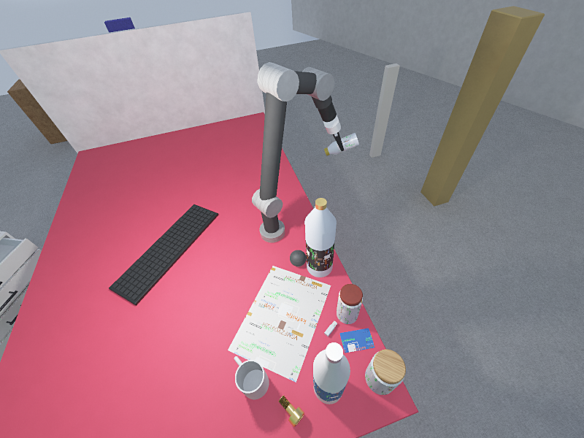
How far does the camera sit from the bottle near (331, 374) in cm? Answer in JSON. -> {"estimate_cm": 52.0}
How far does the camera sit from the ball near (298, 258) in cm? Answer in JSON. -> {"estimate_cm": 90.5}
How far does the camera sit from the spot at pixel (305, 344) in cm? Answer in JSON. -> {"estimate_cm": 77.3}
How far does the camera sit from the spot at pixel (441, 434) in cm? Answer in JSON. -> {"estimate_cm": 109.8}
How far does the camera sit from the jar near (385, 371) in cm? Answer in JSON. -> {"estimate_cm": 60.2}
